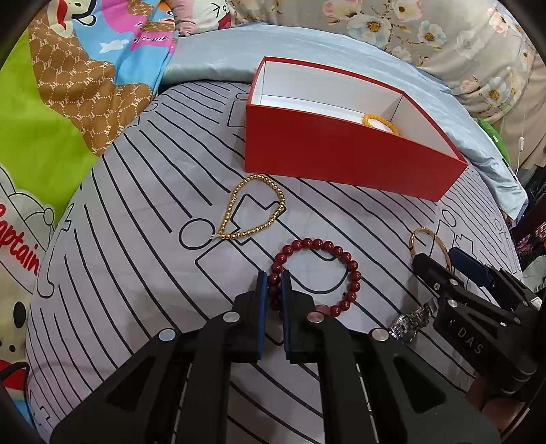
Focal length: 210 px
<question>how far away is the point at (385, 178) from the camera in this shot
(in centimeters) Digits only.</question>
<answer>17.5</answer>
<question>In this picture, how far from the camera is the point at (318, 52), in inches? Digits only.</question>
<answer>16.3</answer>
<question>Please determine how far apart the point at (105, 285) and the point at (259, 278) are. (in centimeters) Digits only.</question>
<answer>11.1</answer>
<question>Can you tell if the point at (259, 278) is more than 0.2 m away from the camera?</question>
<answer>no</answer>
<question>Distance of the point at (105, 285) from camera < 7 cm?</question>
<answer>no</answer>
